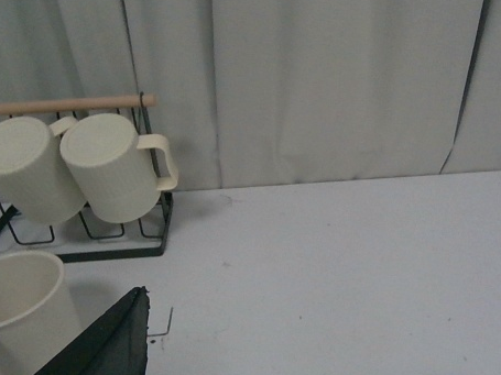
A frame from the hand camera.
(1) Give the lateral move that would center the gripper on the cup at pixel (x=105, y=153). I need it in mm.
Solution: left by 173 mm
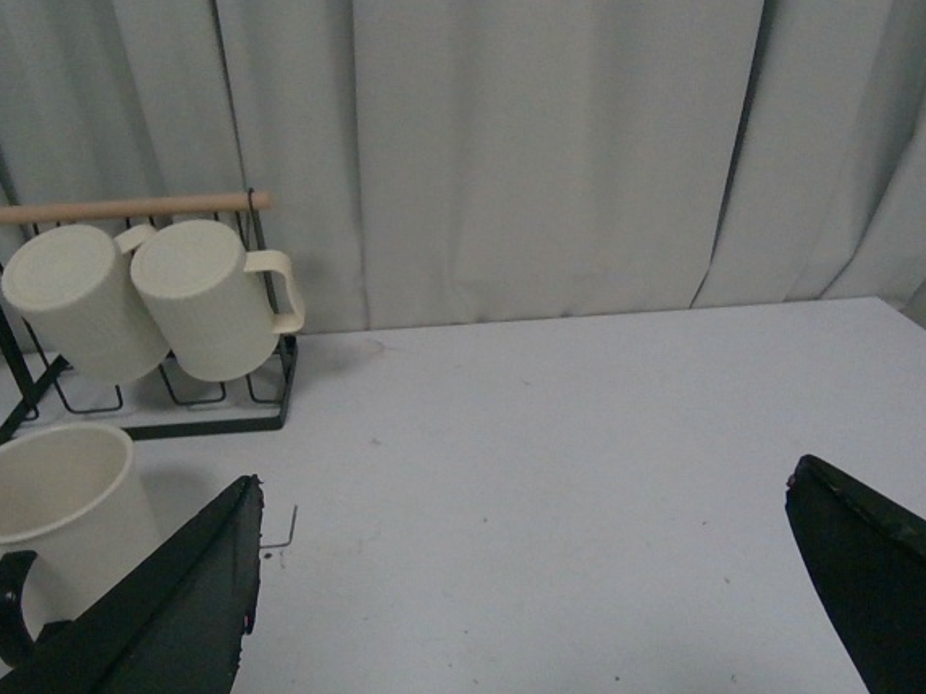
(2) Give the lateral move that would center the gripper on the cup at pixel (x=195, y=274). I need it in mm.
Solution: left by 176 mm
